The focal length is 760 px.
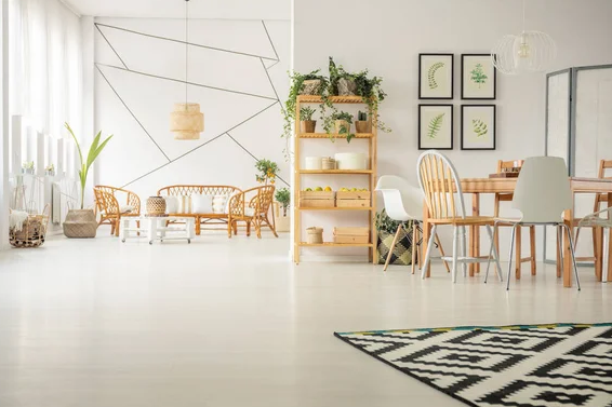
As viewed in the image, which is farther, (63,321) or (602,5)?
(602,5)

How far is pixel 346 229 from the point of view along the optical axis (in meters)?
6.24

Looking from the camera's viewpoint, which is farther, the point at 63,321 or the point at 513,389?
the point at 63,321

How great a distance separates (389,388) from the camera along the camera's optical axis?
2.09m

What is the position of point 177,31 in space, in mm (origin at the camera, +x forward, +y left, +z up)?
(12442, 2101, 2818)

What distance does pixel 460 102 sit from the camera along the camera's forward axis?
6665mm

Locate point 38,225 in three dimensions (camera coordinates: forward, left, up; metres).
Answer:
(8.22, 2.91, -0.23)

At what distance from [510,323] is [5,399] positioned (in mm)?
2070

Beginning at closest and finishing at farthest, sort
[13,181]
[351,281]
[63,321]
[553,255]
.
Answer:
1. [63,321]
2. [351,281]
3. [553,255]
4. [13,181]

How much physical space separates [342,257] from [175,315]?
10.8ft

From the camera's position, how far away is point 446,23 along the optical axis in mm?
6687

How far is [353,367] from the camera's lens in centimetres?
234

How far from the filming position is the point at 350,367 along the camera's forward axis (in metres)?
2.34

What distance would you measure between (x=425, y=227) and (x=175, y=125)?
242 inches

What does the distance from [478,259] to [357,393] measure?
3.08 m

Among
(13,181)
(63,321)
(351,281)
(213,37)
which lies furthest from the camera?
(213,37)

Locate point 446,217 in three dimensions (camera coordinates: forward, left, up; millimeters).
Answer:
(5078, -935, -94)

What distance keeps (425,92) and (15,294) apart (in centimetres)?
390

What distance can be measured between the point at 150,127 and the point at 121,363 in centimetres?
1039

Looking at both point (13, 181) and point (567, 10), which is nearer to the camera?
point (567, 10)

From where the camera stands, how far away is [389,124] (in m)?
6.62

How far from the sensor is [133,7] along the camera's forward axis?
1162cm

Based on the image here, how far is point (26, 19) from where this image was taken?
376 inches
